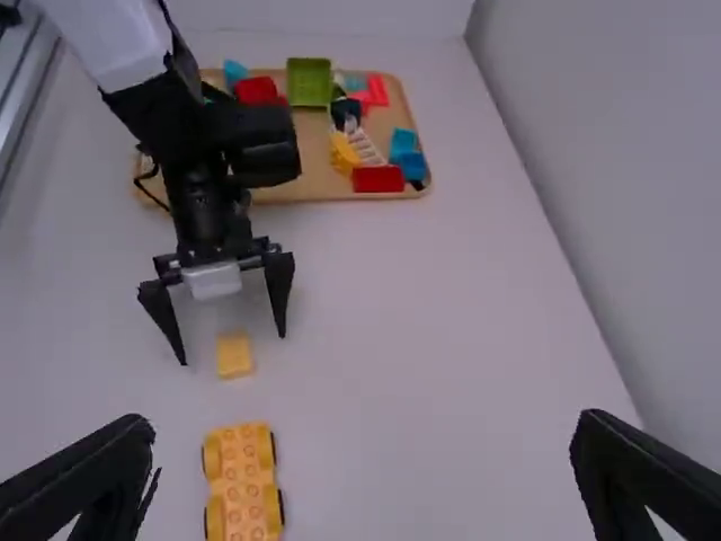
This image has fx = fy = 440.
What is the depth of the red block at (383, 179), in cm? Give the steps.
True size: about 6.6 cm
Edges: (351, 181), (402, 178)
Size in pixels = sqrt((402 - 351)^2 + (181 - 178)^2) = 51 px
Distance = focal length * true size / size in pixels = 440 * 6.6 / 51 = 56.9 cm
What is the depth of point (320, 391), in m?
0.432
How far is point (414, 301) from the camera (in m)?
0.502
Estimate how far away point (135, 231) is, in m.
0.504
